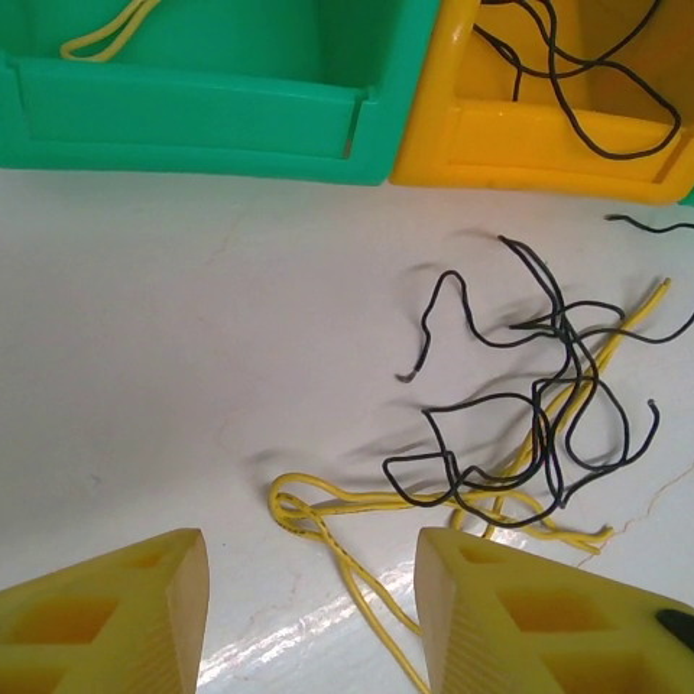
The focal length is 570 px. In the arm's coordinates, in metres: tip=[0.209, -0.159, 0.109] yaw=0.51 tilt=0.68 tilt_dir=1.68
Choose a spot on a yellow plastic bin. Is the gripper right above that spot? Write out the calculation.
Yellow plastic bin: at (479, 138)
Going straight down, the gripper lands at: (223, 501)
Error right in the picture ≈ 0.071 m
Error up in the picture ≈ 0.112 m
Picture right, in the arm's axes = (cos(yaw), sin(yaw)) = (cos(0.51), sin(0.51)) = (0.873, 0.488)
Picture up, in the arm's axes = (-sin(yaw), cos(yaw)) = (-0.488, 0.873)
Move = error right × picture right + error up × picture up = 0.071 × (0.873, 0.488) + 0.112 × (-0.488, 0.873) = (0.007, 0.132) m
Goal = tip + move = (0.209, -0.159) + (0.007, 0.132) = (0.216, -0.027) m
Length of the move = √(0.007² + 0.132²) = 0.132 m
Lined up (within 0.02 m)? 0.132 ≥ 0.02, so no
